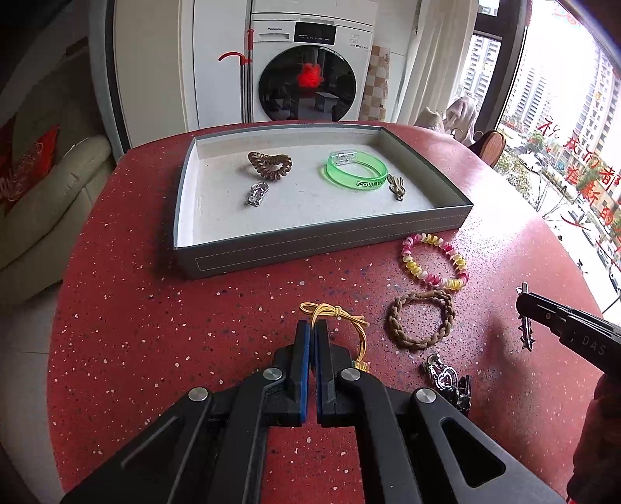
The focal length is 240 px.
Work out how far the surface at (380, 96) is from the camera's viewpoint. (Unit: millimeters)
1100
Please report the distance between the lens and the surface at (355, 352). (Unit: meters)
0.150
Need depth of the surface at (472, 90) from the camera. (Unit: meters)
0.992
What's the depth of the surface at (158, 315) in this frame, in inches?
5.9
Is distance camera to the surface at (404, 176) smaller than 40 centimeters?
yes
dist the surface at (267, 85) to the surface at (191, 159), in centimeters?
98.2
